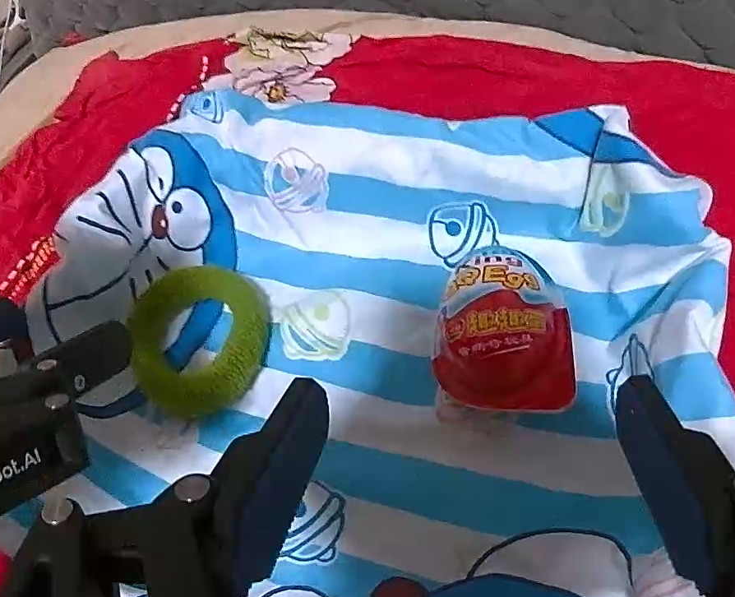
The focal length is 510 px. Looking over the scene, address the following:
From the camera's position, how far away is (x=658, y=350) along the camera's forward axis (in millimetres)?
155

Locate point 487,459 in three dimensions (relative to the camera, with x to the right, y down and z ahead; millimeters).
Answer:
(44, 63, 186)

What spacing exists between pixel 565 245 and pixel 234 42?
0.310m

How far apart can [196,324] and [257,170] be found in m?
0.084

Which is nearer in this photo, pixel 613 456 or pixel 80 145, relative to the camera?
pixel 613 456

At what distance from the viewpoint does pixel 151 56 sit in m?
0.399

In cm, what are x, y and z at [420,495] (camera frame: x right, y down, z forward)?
(1.8, 7.6, 18.5)

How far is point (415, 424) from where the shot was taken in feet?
0.657

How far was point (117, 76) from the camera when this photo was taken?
390mm

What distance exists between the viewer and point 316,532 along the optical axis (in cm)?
18.7

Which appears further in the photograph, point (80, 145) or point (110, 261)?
point (80, 145)

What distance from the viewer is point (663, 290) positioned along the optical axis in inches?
6.86

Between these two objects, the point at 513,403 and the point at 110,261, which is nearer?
the point at 513,403

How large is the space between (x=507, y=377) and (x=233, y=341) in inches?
4.73

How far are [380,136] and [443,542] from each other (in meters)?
0.178

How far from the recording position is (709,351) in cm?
13.7

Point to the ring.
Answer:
(200, 338)

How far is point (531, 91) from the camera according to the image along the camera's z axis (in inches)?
11.45
